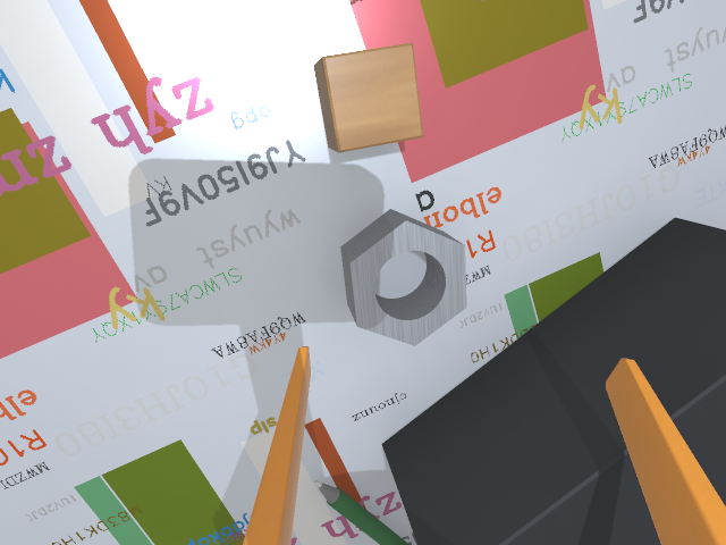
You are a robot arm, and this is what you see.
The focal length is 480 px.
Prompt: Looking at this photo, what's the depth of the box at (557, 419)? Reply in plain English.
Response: The depth is 15.6 cm.

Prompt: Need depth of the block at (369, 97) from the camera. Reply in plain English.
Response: Looks like 13.3 cm.

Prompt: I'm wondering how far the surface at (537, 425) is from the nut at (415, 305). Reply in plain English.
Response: They're about 5.6 cm apart.

